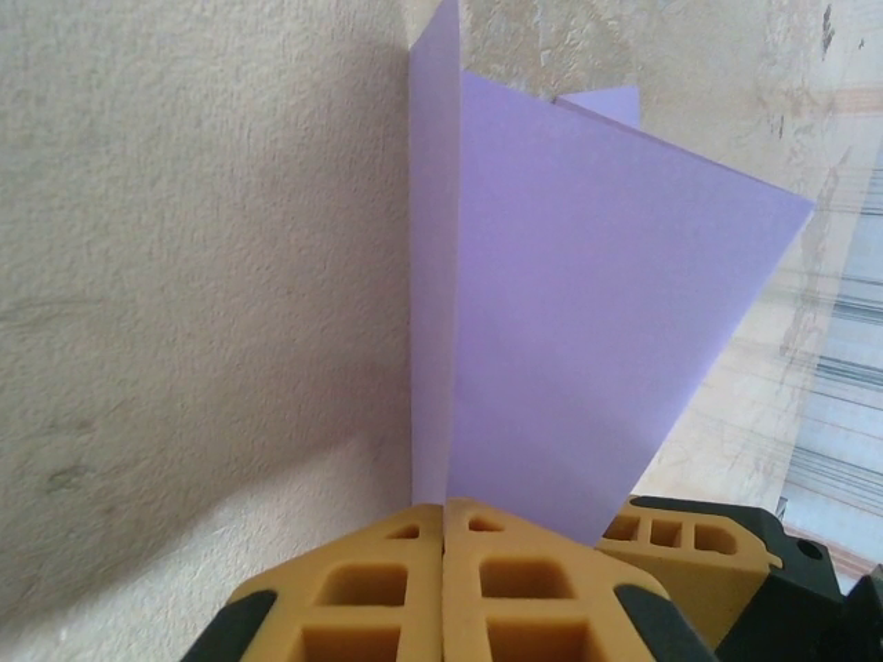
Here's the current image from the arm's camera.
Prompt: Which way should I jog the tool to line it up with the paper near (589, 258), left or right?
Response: Right.

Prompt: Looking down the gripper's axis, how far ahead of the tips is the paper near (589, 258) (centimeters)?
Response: 3.8 centimetres.

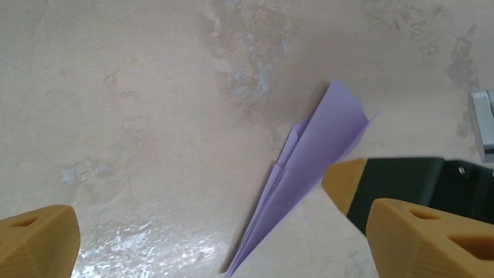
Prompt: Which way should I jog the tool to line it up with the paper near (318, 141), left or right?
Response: Right.

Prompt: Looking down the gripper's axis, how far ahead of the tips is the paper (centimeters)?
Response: 19.3 centimetres.

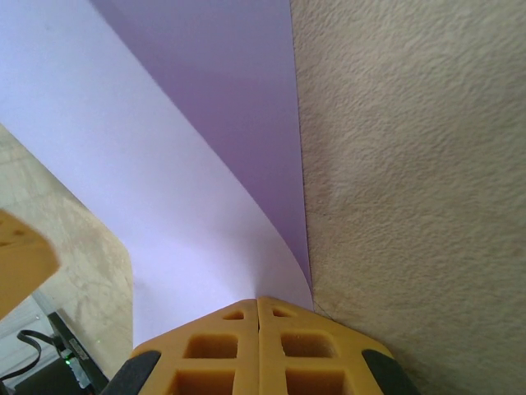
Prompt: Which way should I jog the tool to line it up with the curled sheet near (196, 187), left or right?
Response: Left.

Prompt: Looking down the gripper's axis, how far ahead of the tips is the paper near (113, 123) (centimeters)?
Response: 4.2 centimetres.

